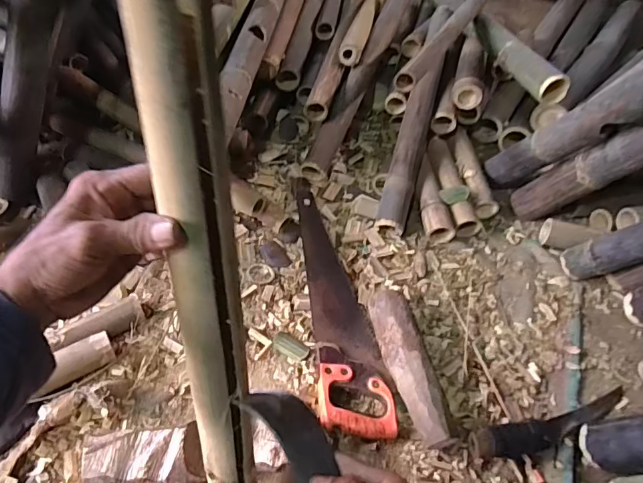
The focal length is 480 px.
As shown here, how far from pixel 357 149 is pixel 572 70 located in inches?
23.48

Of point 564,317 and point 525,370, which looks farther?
point 564,317

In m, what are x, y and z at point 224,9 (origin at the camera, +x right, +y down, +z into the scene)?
(-0.223, -0.528, 1.072)

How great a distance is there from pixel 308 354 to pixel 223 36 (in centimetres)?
72.3

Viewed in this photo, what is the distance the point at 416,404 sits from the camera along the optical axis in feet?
2.32

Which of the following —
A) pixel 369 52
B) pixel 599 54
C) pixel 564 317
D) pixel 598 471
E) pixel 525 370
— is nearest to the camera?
pixel 598 471

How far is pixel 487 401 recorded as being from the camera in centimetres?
77.0

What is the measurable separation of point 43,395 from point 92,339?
0.342 ft

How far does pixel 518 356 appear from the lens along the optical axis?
835 mm

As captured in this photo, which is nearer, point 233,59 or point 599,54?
point 233,59

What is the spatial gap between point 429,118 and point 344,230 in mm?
343

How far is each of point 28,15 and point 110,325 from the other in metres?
0.56

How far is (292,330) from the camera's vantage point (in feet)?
2.69

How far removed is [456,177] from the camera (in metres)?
1.05

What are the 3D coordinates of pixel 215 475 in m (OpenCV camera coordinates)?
(-0.111, 0.244, 0.482)

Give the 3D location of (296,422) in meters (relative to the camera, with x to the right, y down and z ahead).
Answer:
(-0.023, 0.157, 0.410)

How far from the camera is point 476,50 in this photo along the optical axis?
3.909 feet

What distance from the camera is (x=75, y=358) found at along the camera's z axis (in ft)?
2.21

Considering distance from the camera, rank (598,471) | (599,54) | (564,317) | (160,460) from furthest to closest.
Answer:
(599,54)
(564,317)
(598,471)
(160,460)

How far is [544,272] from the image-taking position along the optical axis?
3.174ft

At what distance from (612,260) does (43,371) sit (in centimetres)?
89.8

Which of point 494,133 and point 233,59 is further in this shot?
point 494,133

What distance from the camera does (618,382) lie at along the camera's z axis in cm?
82.9
